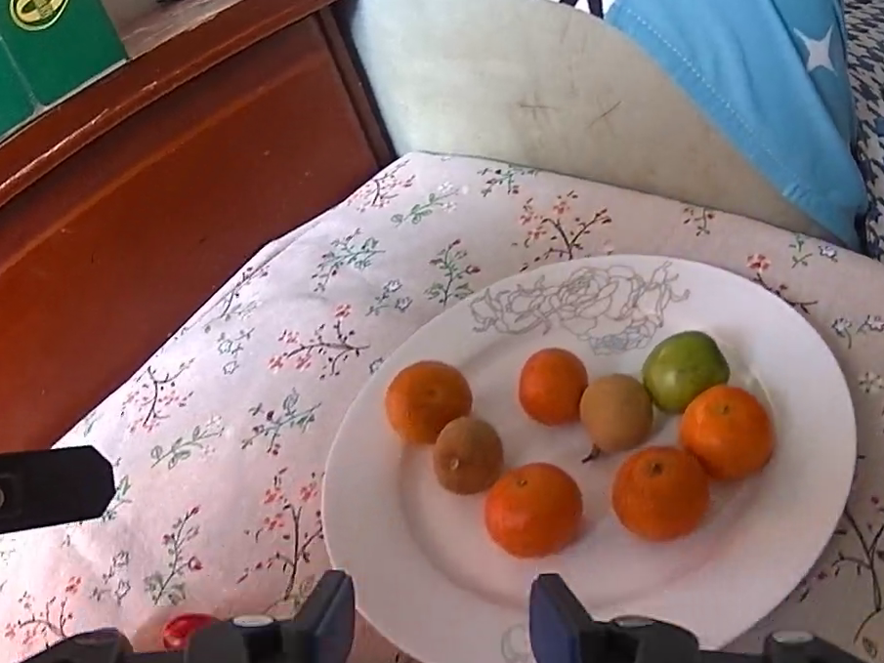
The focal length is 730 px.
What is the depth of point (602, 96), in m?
0.345
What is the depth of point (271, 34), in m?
0.410
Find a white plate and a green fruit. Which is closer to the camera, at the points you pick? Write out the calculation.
White plate: pixel (786, 543), depth ≈ 20.6 cm
Green fruit: pixel (686, 368), depth ≈ 24.7 cm
Depths: 20.6 < 24.7
Answer: white plate
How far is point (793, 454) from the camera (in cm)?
22.7
